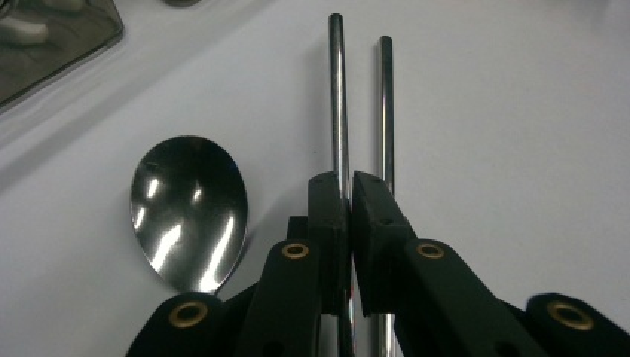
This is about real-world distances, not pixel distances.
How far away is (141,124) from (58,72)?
4.5 centimetres

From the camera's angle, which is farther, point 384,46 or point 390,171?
point 384,46

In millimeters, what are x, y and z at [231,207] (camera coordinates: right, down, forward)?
(-28, 10, 108)

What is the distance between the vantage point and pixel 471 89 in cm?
16.6

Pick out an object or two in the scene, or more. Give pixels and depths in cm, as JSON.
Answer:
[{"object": "white table", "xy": [522, 112], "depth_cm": 16.4}]

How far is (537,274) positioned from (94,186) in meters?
0.17

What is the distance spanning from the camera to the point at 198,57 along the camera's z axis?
152mm

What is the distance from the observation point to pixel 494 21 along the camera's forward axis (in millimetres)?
199

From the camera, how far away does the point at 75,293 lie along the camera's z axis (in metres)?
0.10

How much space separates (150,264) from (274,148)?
62mm

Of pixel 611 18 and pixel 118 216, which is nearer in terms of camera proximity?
pixel 118 216

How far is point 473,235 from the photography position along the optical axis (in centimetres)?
12.6

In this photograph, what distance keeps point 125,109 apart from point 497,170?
16.2 centimetres

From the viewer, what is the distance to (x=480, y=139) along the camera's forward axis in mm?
151

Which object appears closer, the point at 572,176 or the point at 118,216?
the point at 118,216

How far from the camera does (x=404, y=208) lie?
128 mm

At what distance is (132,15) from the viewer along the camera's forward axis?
16.0 cm

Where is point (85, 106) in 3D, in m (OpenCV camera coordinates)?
(-0.094, -0.030, 0.131)
